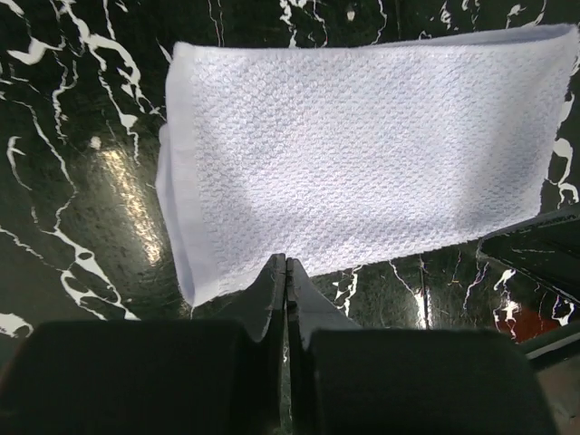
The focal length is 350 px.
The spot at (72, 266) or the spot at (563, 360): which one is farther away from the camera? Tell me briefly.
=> the spot at (563, 360)
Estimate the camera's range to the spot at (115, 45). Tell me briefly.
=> I'd estimate 17.4 cm.
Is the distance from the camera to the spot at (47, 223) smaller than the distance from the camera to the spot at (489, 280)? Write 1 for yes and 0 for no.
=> 1
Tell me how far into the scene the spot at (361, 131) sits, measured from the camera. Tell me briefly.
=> 20.2 cm from the camera.
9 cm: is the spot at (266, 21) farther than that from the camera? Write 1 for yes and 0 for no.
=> 1
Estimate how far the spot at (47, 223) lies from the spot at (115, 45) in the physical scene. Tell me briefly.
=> I get 10.2 cm.
